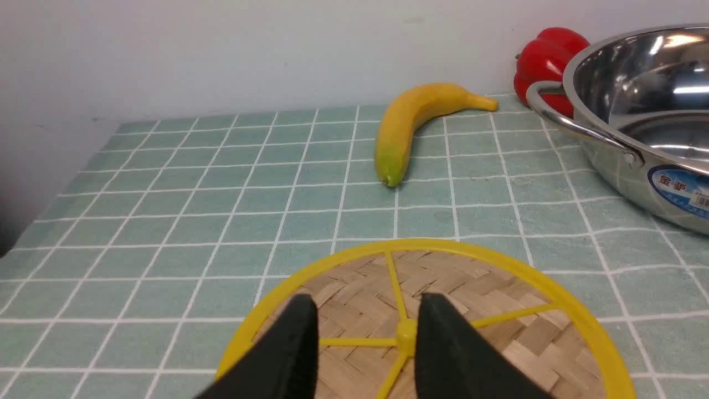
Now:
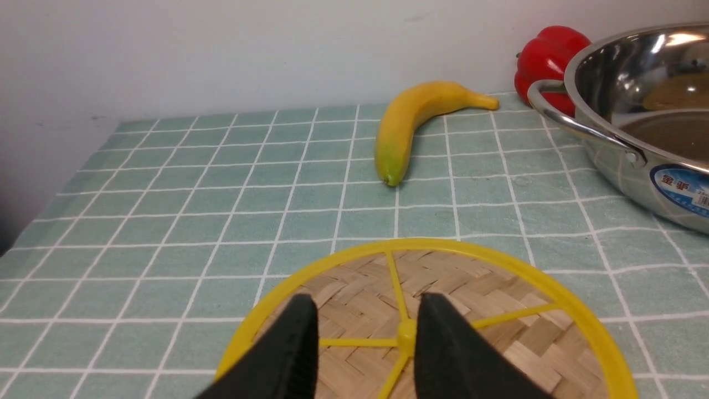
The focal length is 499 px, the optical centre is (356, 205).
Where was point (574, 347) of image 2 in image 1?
[572, 346]
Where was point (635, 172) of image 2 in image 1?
[632, 173]
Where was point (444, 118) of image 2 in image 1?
[444, 119]
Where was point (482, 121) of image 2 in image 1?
[482, 122]
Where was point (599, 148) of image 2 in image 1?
[597, 149]
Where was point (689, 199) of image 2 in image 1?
[686, 200]
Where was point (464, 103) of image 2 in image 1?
[463, 105]
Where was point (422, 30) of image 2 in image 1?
[421, 32]
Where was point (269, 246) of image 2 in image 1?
[269, 246]
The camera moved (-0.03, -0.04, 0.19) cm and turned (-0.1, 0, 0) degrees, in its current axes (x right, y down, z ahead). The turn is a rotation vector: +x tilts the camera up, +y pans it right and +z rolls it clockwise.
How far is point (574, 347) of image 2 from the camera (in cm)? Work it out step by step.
In image 1: (572, 346)
Lens distortion: small
With the camera's turn undone = (572, 346) rotated by (0.1, 0, 0) degrees = (572, 345)
Disparity in x = 572 - 574 = -2 px, too small to triangulate
Estimated depth ≈ 25.9 cm
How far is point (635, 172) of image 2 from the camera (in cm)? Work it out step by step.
In image 1: (632, 173)
Lens distortion: small
With the camera's turn undone = (632, 173) rotated by (0.1, 0, 0) degrees = (632, 172)
Disparity in x = 632 - 635 = -3 px, too small to triangulate
Estimated depth ≈ 33.4 cm
